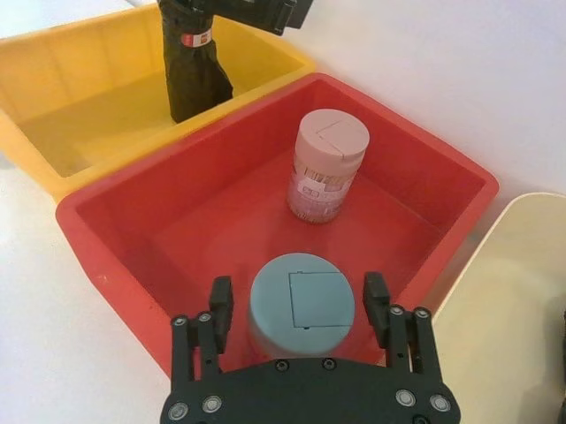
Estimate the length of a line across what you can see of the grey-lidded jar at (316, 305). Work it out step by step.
Real size ≈ 4.9 cm
Opposite edges: (249, 305), (355, 305)
Size in pixels = 355 - 249 = 106 px
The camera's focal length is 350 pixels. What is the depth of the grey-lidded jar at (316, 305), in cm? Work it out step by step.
Distance = focal length × real size / size in pixels = 350 × 4.9 / 106 = 16.2 cm
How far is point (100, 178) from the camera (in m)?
0.201
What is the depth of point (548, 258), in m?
0.270
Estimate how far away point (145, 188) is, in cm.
22.1
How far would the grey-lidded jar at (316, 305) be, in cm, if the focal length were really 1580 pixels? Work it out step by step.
Distance = focal length × real size / size in pixels = 1580 × 4.9 / 106 = 73.0 cm
